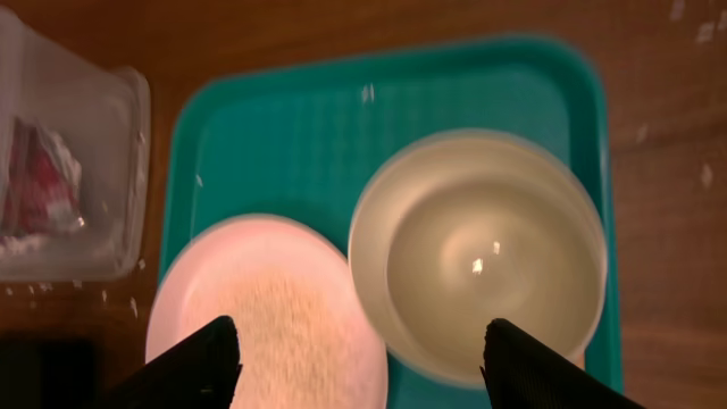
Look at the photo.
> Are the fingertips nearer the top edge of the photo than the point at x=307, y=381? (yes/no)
Yes.
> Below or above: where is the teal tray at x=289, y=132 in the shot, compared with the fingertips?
Above.
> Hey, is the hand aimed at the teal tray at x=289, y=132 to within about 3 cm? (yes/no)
No.
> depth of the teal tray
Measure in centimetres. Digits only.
27.6
